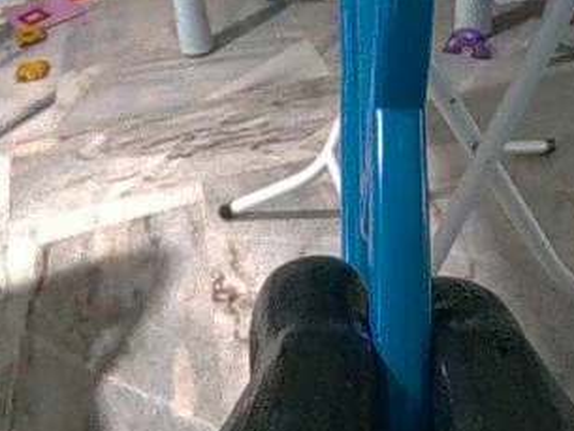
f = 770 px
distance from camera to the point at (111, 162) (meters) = 1.51
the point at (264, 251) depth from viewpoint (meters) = 1.24
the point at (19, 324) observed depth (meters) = 1.20
